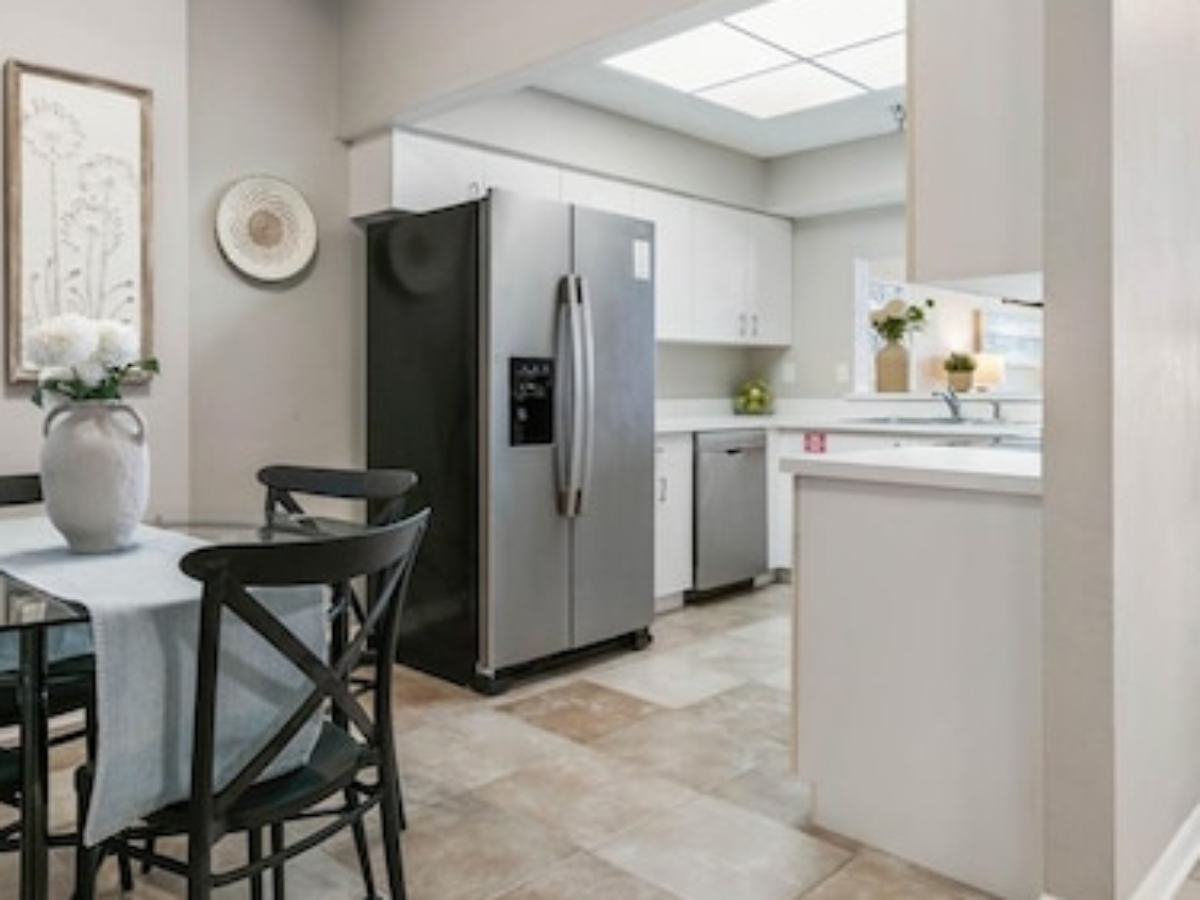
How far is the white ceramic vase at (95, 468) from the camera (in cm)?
193.8
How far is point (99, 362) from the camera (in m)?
1.921
